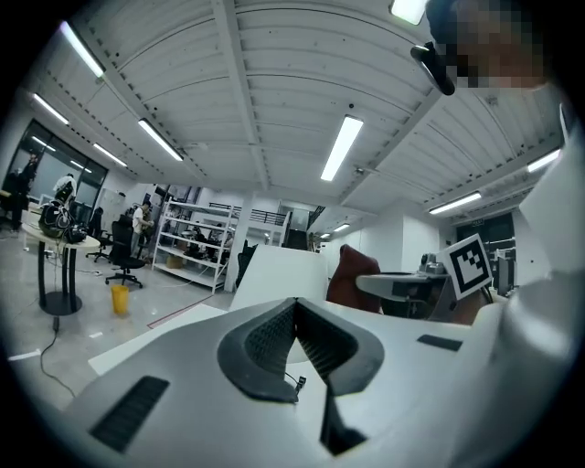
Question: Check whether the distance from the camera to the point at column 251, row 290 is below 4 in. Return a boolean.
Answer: false

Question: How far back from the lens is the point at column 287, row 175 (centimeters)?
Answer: 297.8 cm

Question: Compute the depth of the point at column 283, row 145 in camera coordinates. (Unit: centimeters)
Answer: 211.6 cm

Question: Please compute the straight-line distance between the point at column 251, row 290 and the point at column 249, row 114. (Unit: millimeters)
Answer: 2088 mm

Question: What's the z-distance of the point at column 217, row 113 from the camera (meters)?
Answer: 1.519 m

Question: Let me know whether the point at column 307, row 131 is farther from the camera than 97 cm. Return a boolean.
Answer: true

